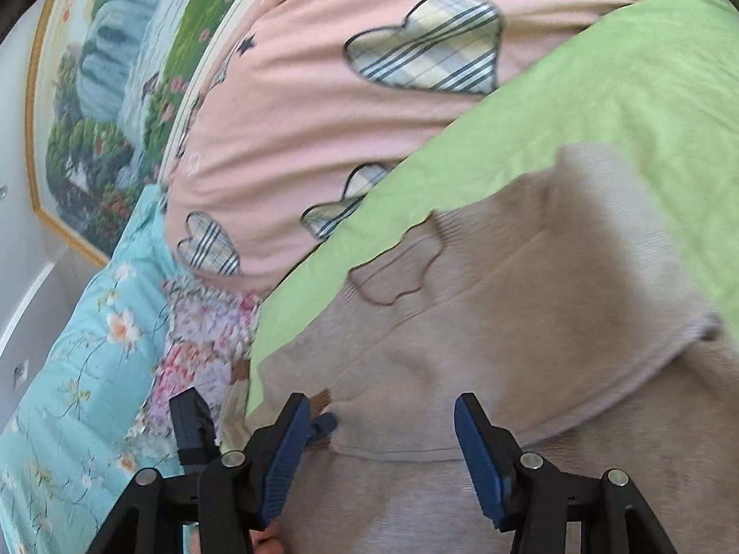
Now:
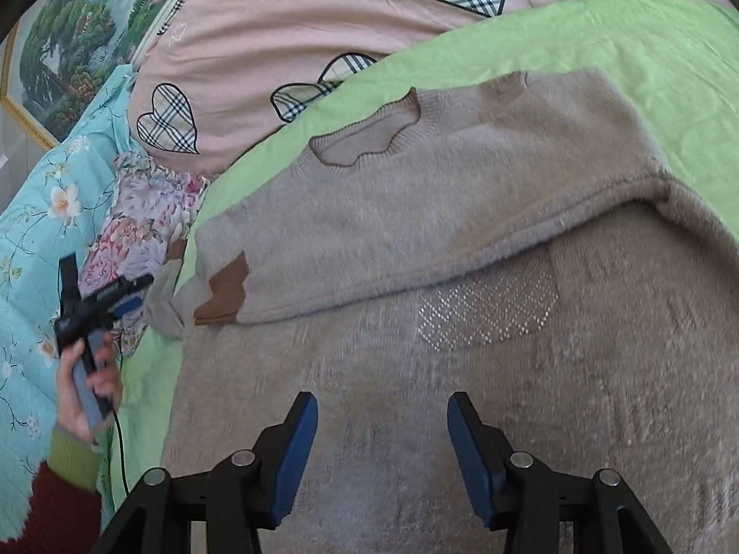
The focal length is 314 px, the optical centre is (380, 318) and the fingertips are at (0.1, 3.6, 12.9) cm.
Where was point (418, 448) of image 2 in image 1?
out of view
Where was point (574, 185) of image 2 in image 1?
[610, 359]
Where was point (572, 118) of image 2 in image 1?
[597, 241]
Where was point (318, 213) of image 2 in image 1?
[370, 356]
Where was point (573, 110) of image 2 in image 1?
[596, 227]
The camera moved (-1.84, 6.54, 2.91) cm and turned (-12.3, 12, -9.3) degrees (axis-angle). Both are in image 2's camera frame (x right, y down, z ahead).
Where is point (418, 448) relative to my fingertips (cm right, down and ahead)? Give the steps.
Match in image 1: out of view, so can't triangulate
Depth by eye ~ 13.6 cm
Right of the camera ~ 1.7 cm
Down from the camera ~ 6.1 cm
From the fingertips = (right, down, depth) - fingertips = (1.7, 6.1, 13.6) - (0.1, 3.6, 12.9) = (1.6, 2.5, 0.7) cm
Is that point where the fingertips would close? no
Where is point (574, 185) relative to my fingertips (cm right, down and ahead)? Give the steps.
Match in image 1: (610, 359)
Lens distortion: too large to triangulate
Depth by eye ~ 12.4 cm
Right of the camera ~ 9.7 cm
Down from the camera ~ -6.7 cm
From the fingertips = (right, down, depth) - fingertips = (9.7, -6.7, 12.4) - (0.1, 3.6, 12.9) = (9.6, -10.3, -0.5) cm
Is that point where the fingertips would close? no
